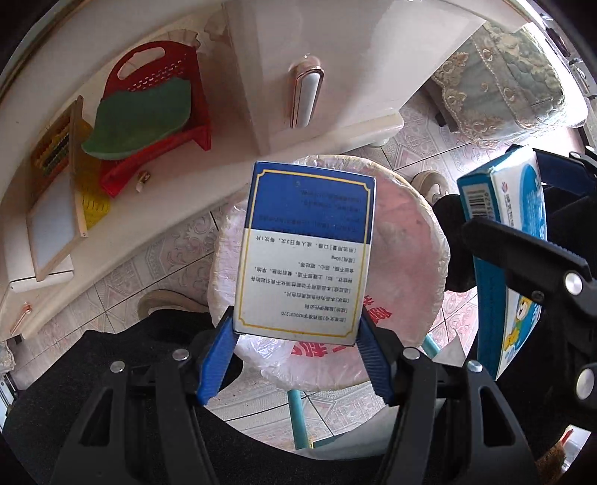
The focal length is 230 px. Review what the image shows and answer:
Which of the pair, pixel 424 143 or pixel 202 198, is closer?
pixel 202 198

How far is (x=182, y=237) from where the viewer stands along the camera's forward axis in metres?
0.444

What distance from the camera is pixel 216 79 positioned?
0.326m

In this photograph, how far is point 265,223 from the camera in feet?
0.337

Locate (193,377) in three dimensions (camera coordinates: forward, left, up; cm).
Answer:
(6.6, 3.6, -4.5)

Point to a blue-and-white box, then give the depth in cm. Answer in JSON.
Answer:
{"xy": [306, 250], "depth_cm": 10.3}

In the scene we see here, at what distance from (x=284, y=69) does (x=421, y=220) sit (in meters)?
0.205

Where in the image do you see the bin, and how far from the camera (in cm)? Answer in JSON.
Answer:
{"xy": [429, 261], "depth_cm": 23.2}

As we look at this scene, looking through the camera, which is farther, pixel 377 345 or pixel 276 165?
pixel 276 165

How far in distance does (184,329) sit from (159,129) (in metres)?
0.321

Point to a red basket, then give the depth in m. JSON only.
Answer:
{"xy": [200, 102], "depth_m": 0.275}

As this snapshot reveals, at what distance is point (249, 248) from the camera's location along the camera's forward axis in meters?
0.103

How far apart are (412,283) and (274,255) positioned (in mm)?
233

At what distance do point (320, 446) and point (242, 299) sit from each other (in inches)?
9.54

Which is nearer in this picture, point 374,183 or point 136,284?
point 374,183

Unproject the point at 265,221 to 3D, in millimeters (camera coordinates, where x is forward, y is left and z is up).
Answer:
(103, 14, 13)

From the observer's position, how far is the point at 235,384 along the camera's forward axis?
1.526ft

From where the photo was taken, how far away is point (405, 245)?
274 millimetres

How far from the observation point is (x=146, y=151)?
0.220 m

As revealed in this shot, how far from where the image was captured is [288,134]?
0.918ft
